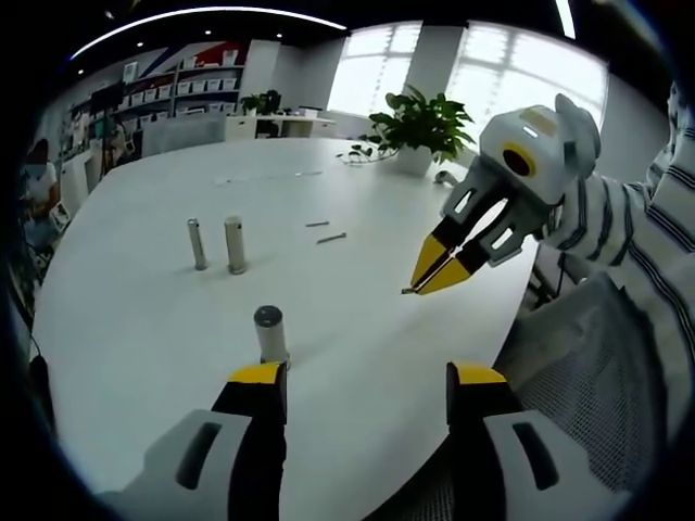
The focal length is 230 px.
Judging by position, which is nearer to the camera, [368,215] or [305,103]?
[368,215]

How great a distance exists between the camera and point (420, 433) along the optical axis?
0.147 m

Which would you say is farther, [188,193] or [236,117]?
[236,117]

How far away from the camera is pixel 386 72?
2490mm

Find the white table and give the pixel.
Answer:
[142, 327]

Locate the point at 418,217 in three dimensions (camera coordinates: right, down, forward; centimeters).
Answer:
(12.4, -10.5, 49.2)

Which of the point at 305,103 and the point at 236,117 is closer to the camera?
the point at 236,117

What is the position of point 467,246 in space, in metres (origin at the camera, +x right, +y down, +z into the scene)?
(0.084, -0.014, 0.169)

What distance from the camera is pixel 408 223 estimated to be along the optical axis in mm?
455

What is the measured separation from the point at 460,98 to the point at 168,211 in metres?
2.791

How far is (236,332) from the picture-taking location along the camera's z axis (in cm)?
18.3

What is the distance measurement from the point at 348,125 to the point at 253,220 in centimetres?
363.5

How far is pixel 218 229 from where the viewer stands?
0.297 meters

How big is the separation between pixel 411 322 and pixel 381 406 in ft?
0.343

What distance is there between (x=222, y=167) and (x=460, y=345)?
68.1 cm

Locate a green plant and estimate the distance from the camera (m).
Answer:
(418, 121), 0.695 m

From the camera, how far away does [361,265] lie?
307mm

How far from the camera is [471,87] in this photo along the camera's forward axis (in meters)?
1.752

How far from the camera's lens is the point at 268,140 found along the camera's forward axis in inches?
35.69
